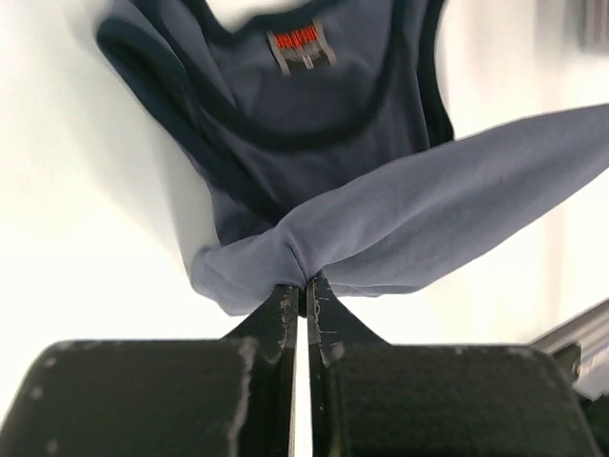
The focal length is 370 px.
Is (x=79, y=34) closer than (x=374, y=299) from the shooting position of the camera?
Yes

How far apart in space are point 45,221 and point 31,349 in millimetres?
89

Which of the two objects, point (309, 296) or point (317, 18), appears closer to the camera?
point (309, 296)

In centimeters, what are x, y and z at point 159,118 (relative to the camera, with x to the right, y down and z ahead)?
(-9.7, -7.4, 24.1)

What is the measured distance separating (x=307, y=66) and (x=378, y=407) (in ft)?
0.936

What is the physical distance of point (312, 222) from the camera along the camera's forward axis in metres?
0.152

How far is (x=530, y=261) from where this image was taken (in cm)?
47.0

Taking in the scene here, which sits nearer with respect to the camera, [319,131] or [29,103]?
[29,103]

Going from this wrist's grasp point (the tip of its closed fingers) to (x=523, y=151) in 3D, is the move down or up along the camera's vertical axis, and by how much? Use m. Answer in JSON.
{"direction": "up", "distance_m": 0.059}

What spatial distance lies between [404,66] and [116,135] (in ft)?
0.766

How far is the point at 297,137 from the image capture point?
0.287 meters

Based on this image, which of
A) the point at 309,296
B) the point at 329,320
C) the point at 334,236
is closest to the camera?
the point at 329,320

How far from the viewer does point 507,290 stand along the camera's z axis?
0.463 m

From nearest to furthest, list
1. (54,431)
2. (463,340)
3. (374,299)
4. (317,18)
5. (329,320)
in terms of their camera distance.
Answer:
(54,431) < (329,320) < (317,18) < (374,299) < (463,340)

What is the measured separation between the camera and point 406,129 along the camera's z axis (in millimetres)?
329

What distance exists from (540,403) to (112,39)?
0.263 meters

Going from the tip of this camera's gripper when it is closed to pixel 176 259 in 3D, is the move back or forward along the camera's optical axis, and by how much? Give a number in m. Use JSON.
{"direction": "forward", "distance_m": 0.126}

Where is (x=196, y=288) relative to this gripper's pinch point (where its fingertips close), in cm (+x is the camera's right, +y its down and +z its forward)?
(-8.2, 2.6, 13.1)

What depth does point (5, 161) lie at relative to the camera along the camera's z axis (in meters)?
0.220

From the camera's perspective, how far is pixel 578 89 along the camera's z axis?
431 mm

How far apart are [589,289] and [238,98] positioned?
582mm

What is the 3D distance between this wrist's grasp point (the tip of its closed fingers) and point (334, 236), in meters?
0.020

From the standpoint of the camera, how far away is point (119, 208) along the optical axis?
25.2 centimetres

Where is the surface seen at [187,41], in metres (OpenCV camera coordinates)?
(-0.078, -0.124, 0.241)

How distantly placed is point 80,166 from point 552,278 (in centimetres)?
55.7

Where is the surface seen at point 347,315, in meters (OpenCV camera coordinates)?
(0.010, 0.021, 0.095)

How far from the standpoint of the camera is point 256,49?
26.2 cm
